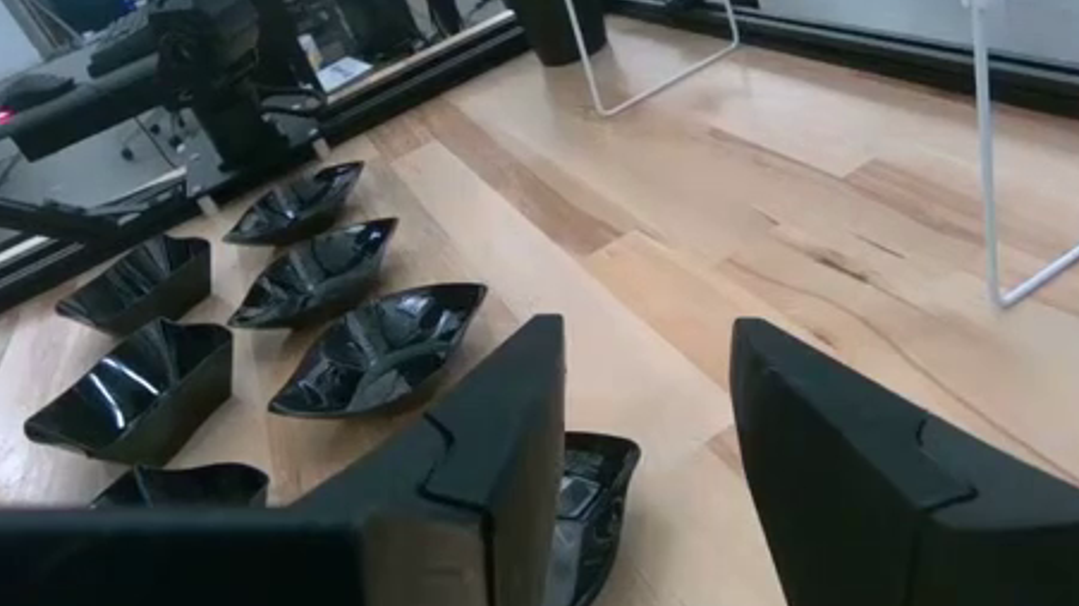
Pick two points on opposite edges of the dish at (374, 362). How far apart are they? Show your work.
Real span ≈ 9.3 cm
Edges: (311, 416), (462, 283)
Apparent span = √((462 - 311)² + (416 - 283)²) = 201 px
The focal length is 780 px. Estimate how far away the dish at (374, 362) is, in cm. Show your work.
Depth = focal length × real span / apparent span = 780 × 9.3 / 201 = 36.1 cm
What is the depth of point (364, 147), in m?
0.677
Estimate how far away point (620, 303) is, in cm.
36.8
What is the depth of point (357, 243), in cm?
47.1
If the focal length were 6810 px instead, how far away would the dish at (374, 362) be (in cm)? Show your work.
Depth = focal length × real span / apparent span = 6810 × 9.3 / 201 = 315.1 cm
